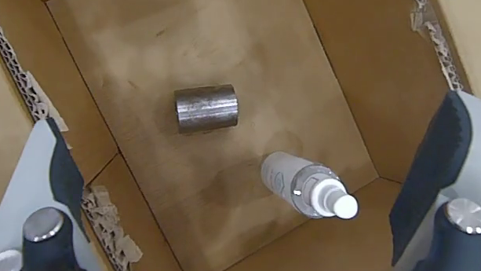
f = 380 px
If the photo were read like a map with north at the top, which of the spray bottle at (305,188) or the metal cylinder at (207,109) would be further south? the spray bottle
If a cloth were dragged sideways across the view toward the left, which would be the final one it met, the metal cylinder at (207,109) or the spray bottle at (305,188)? the metal cylinder
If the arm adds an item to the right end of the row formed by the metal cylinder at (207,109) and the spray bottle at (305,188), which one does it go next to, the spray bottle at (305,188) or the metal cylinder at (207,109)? the spray bottle
